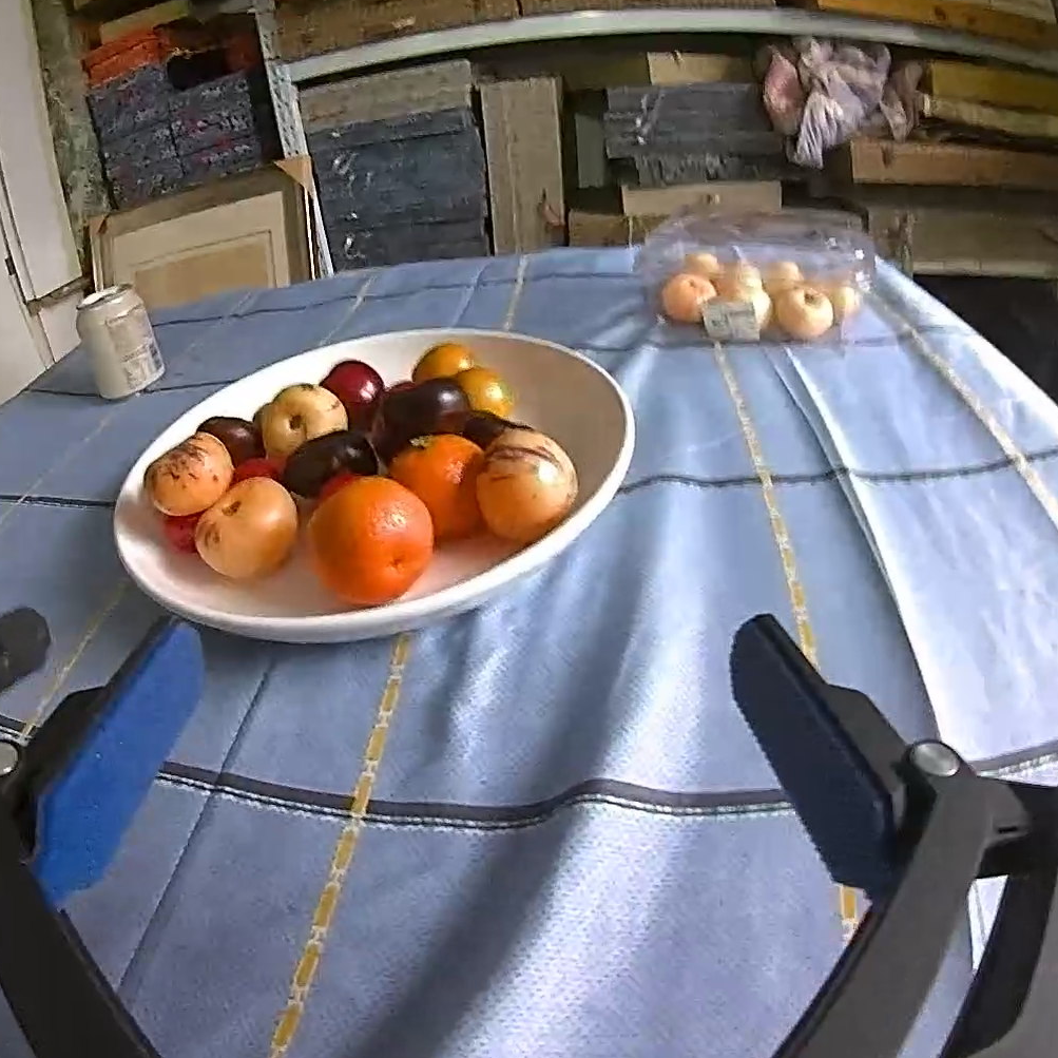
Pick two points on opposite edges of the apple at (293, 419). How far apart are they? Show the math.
Real size: about 4.4 cm
Endpoints: (262, 435), (337, 397)
Apparent size = sqrt((337 - 262)^2 + (435 - 397)^2) = 84 px
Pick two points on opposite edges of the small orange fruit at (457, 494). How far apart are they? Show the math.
Real size: about 4.6 cm
Endpoints: (418, 438), (481, 529)
Apparent size = sqrt((481 - 418)^2 + (529 - 438)^2) = 111 px
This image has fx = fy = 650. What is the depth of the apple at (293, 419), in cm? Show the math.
Depth = focal length * real size / apparent size = 650 * 4.4 / 84 = 34.0 cm
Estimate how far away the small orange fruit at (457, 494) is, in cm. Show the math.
Depth = focal length * real size / apparent size = 650 * 4.6 / 111 = 26.9 cm
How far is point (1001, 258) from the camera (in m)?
1.030
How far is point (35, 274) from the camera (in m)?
1.332
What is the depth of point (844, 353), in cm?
38.5
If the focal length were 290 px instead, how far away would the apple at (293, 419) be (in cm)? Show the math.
Depth = focal length * real size / apparent size = 290 * 4.4 / 84 = 15.2 cm
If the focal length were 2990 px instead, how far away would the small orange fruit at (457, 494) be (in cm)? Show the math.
Depth = focal length * real size / apparent size = 2990 * 4.6 / 111 = 123.9 cm
